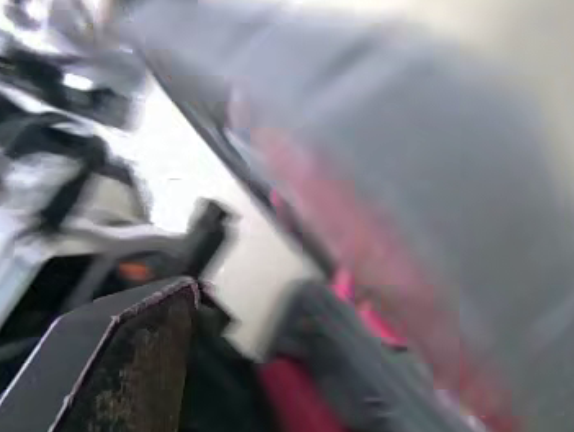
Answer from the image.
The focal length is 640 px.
(1) In this picture, how far from the camera is the point at <46, 378>?
Solution: 6.5 cm.
(2) Can you measure the point at <316, 331> to the point at <22, 292>?
Solution: 10.9 cm.
(3) Quick one: the point at <22, 292> nearer the lens than the point at <306, 324>?
Solution: Yep.
(4) what is distance of the point at <216, 216> to the camera
Solution: 25.1 cm.
(5) From where this photo was taken, how far away is the point at <316, 331>?
Solution: 25.8 cm.
(6) the depth at the point at <95, 283>?
Solution: 22.8 cm.
